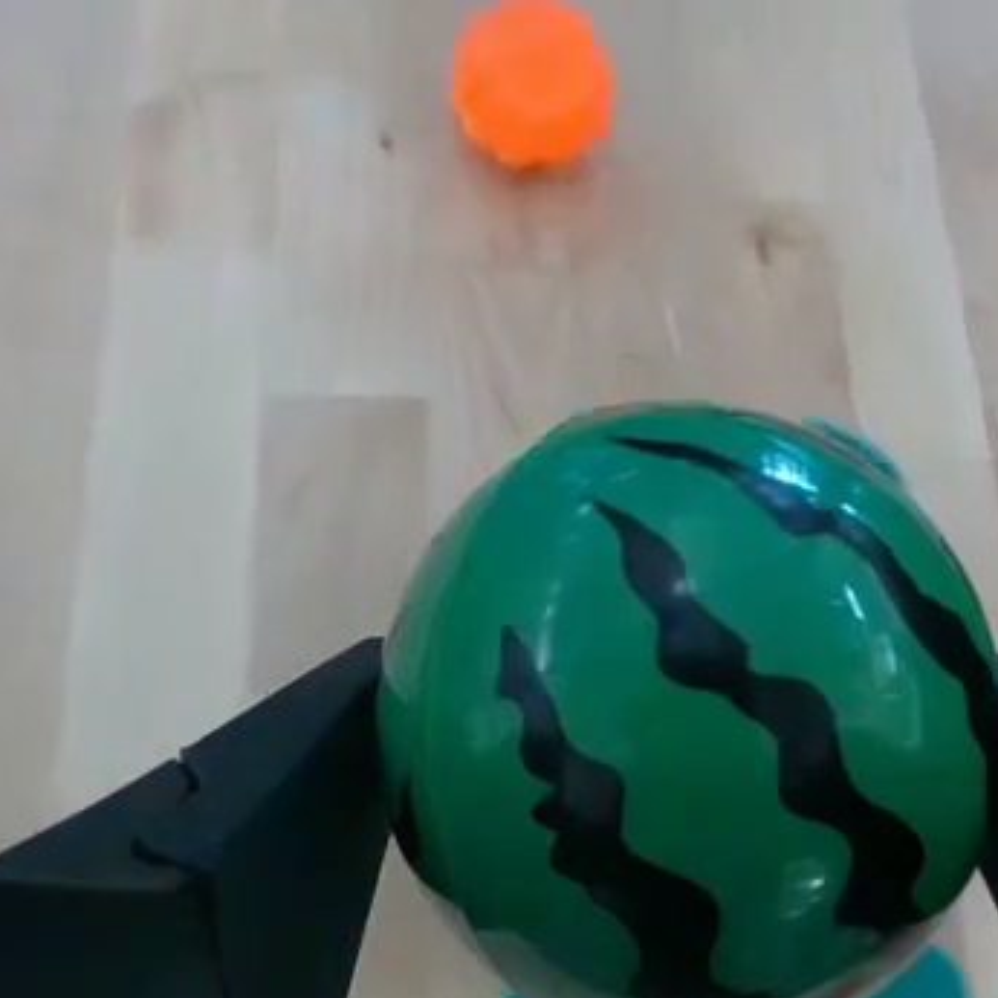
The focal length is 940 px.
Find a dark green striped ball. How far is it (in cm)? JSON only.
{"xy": [687, 710], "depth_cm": 7.5}
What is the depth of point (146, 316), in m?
0.270
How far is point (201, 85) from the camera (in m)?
0.295
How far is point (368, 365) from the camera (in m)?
0.278
